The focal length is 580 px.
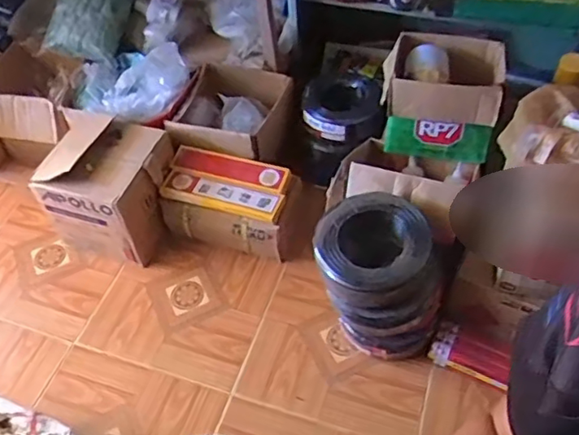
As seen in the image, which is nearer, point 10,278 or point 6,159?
point 10,278

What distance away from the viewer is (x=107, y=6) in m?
1.558

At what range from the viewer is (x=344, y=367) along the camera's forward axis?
4.244ft

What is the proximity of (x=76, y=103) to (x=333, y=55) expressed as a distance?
2.598 feet

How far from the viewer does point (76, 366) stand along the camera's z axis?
1319 mm

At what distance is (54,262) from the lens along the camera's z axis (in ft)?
5.023

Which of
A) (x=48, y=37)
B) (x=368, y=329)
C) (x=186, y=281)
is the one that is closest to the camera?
(x=368, y=329)

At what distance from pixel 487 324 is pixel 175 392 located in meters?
0.706

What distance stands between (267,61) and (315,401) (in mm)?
889

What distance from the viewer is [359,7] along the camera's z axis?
1.561 meters

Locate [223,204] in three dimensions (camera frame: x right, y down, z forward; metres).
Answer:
(-0.158, -0.032, 1.390)

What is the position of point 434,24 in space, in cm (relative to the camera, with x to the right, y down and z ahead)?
(40.0, -53.0, 160.3)

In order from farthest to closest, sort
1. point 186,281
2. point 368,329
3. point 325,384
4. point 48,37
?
point 48,37
point 186,281
point 325,384
point 368,329

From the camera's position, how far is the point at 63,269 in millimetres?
1516

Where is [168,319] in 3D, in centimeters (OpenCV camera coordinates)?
(-28.8, 24.4, 138.7)

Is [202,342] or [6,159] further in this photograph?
[6,159]

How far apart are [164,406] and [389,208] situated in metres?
0.639

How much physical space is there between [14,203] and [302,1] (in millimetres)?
1008

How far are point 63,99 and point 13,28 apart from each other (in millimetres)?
343

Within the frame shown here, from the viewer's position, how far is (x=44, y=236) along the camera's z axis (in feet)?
5.159

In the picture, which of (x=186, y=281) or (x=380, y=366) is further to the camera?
(x=186, y=281)

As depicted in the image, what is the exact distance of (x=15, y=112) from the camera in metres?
1.617

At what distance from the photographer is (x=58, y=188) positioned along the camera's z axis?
4.380 ft
